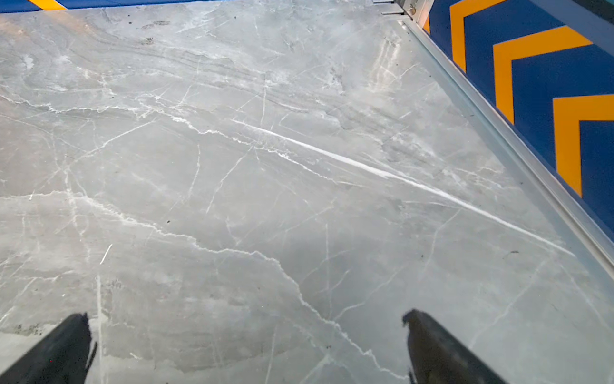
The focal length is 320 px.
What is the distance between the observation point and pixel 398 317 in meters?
0.191

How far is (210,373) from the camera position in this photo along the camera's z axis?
0.159 meters

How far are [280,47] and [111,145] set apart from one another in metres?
0.189

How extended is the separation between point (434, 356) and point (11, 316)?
7.64 inches

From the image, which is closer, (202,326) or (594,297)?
(202,326)

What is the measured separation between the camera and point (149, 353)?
157 mm

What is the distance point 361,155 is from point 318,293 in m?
0.105

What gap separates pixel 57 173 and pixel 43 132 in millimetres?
45

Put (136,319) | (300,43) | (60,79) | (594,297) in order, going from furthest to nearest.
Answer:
1. (300,43)
2. (60,79)
3. (594,297)
4. (136,319)

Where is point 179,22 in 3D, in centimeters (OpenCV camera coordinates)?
(-14.2, -17.6, 31.9)

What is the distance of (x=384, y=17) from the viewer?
374 mm

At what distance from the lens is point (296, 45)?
321mm

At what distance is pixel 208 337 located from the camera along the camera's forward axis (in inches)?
6.53

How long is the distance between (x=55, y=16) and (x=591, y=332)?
49.9 cm

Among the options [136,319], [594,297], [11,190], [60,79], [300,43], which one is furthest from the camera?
[300,43]

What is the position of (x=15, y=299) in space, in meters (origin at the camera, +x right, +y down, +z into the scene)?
(-0.156, 0.054, 0.154)

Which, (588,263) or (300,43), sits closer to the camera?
(588,263)

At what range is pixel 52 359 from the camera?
0.074m

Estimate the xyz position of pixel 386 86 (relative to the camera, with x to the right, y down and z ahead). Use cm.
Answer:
(7.0, -9.1, 30.1)

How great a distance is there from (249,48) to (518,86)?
27.0cm

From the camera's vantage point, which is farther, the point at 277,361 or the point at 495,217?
the point at 495,217

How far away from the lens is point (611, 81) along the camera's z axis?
0.283 meters

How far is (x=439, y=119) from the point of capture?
28.6 cm
